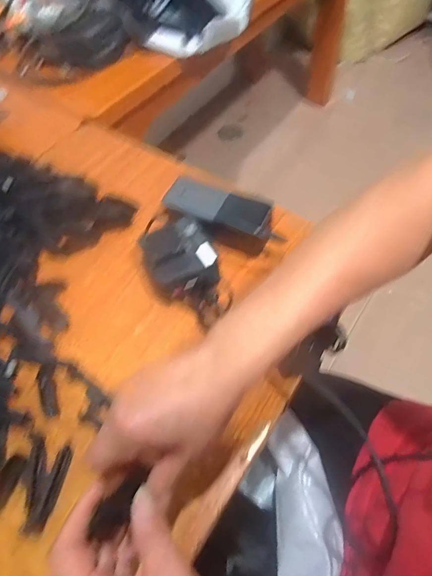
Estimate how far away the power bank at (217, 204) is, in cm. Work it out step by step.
Endpoints: (165, 194), (270, 226)
True size ≈ 13.7 cm
Apparent size = √((270 - 165)² + (226 - 194)²) = 110 px
Focal length ≈ 390 px
Distance = focal length · true size / apparent size = 390 · 13.7 / 110 = 48.6 cm
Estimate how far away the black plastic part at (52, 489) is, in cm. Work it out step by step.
Endpoints: (71, 447), (32, 533)
True size ≈ 8.3 cm
Apparent size = √((71 - 32)² + (533 - 447)²) = 94 px
Distance = focal length · true size / apparent size = 390 · 8.3 / 94 = 34.4 cm
